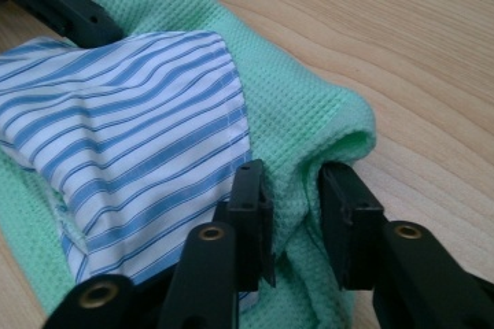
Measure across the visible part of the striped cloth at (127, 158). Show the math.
Actual size ~ 7.2 cm
Edges: (19, 164), (249, 153)
Size in the image = sqrt((249 - 19)**2 + (164 - 153)**2) = 230 px
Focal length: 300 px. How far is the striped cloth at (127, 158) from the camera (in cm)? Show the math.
Depth = focal length * actual size / size in the image = 300 * 7.2 / 230 = 9.4 cm
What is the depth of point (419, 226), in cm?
6.8
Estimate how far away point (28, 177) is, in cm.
9.9
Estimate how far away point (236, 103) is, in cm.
10.1
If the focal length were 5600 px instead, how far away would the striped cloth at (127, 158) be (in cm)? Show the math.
Depth = focal length * actual size / size in the image = 5600 * 7.2 / 230 = 175.3 cm
